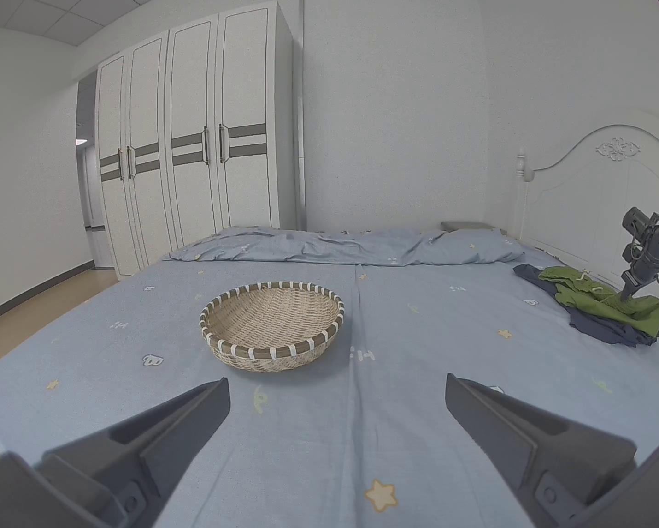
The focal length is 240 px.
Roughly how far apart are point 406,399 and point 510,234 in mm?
1552

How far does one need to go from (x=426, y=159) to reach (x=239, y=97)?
4.656ft

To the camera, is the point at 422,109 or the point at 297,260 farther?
the point at 422,109

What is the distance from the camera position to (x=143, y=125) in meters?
1.268

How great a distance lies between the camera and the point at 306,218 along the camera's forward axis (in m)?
1.949

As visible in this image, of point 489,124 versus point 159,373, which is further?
point 489,124

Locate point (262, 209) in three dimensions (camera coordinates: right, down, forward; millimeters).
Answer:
(-415, -337, 1436)

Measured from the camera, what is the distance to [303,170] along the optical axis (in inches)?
71.13

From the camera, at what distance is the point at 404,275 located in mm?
786

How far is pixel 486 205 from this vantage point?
1.761m

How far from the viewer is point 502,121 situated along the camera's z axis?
1.357m

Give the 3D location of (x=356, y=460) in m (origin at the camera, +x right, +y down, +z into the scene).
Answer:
(0.031, 0.233, 0.234)

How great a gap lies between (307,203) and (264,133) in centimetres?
71.9

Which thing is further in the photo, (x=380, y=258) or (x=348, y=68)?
(x=348, y=68)

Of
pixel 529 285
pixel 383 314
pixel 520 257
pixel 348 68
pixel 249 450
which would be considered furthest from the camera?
pixel 348 68

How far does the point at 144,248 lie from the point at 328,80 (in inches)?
75.67

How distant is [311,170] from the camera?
1821mm

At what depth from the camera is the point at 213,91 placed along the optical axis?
119.7 centimetres

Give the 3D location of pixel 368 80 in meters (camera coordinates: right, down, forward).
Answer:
(0.291, -1.422, 1.562)

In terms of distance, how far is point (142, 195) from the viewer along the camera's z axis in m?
1.433

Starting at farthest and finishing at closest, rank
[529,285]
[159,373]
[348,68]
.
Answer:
[348,68] > [529,285] > [159,373]

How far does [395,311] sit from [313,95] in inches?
70.66

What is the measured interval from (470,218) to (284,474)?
2147 mm
